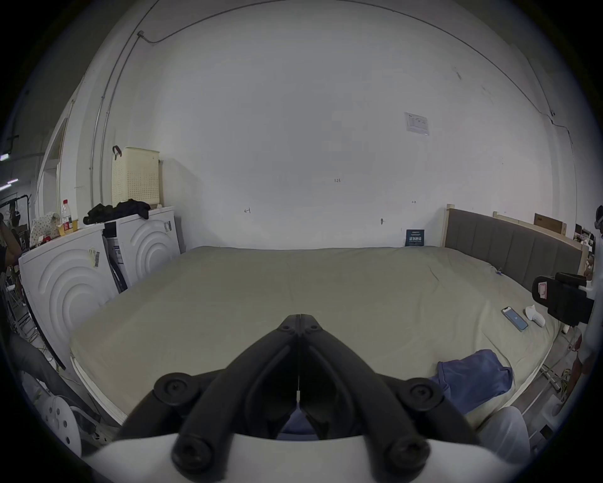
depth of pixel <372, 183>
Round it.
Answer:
45 inches.
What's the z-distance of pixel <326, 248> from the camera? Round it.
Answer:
46 inches.
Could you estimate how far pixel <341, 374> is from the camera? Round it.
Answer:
2 inches.
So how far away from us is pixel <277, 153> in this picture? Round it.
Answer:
44 inches.
